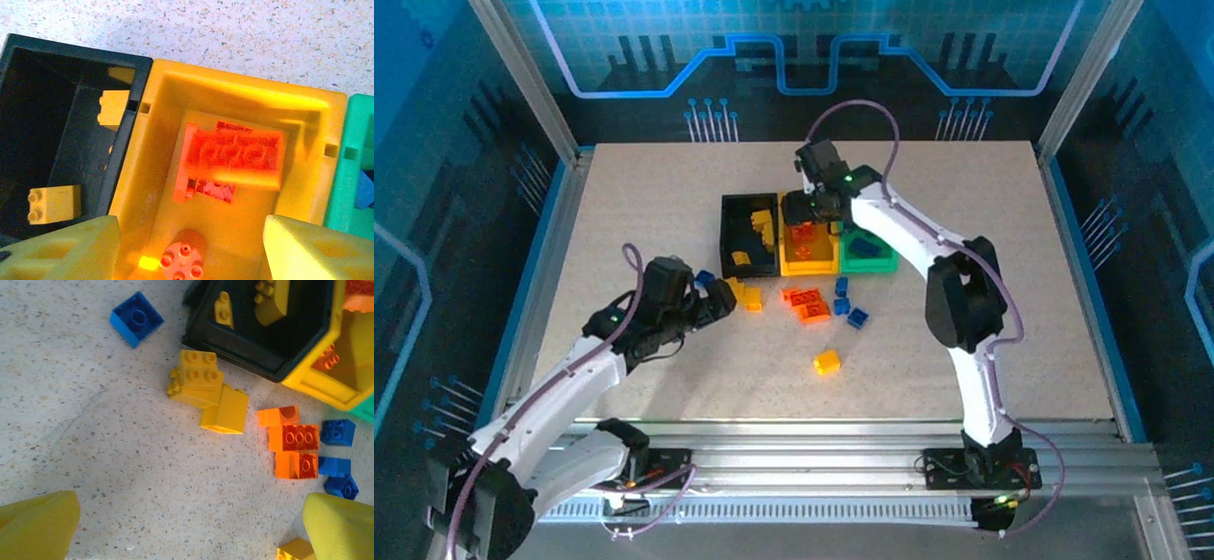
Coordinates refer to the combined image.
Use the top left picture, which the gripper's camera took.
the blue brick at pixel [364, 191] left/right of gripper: right
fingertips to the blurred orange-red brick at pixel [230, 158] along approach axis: 67 mm
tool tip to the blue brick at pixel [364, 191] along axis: 60 mm
